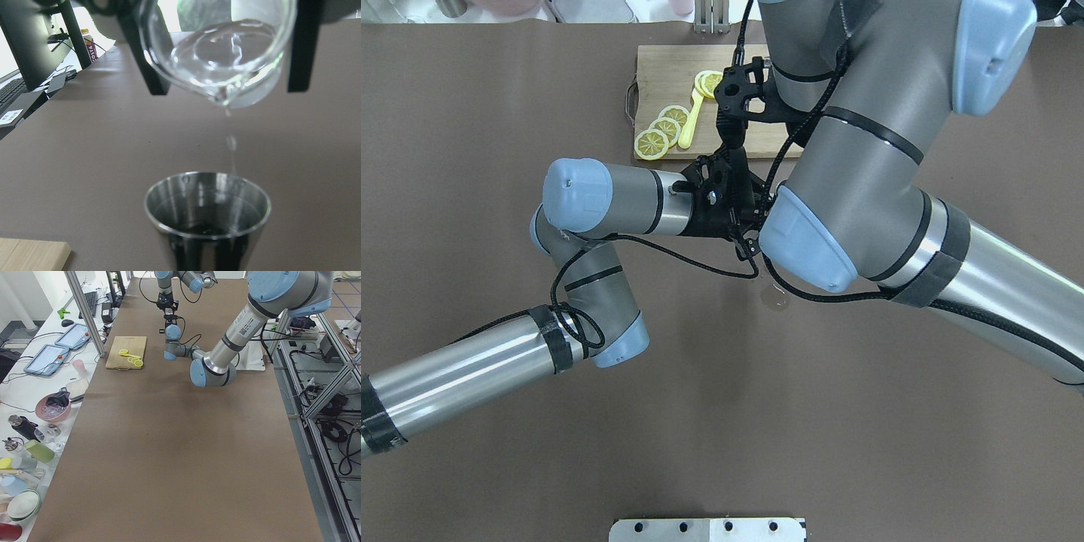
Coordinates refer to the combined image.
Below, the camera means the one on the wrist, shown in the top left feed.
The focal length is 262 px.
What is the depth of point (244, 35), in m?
0.097
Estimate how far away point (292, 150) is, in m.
0.419
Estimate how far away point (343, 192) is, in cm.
34.0
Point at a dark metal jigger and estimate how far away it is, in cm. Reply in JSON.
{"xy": [208, 221], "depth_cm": 12.2}
